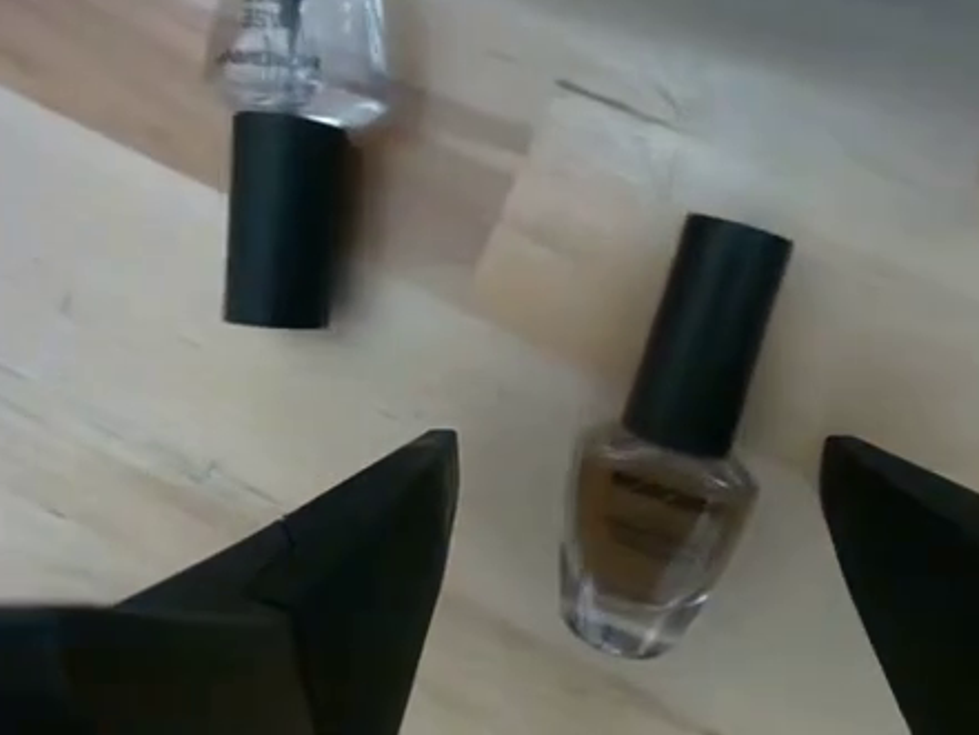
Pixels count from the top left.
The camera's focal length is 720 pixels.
L/R offset to the brown nail polish bottle located at (658, 485) from the tips, in centimeters?

right 0.1 cm

Estimate the sideways and vertical offset of the black cap located at (729, 269) from the gripper's line of sight. Give it in centimeters.

right 1.0 cm / up 3.1 cm

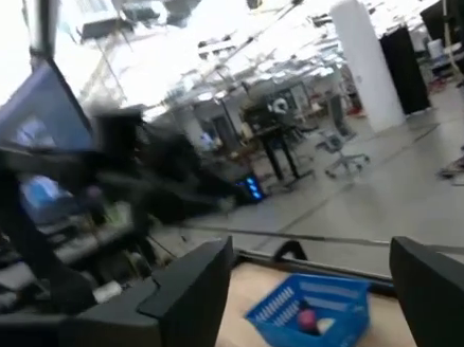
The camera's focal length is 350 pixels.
L/R offset to the blue basket located at (336, 295) from the tips, in centimeters?

right 7.1 cm

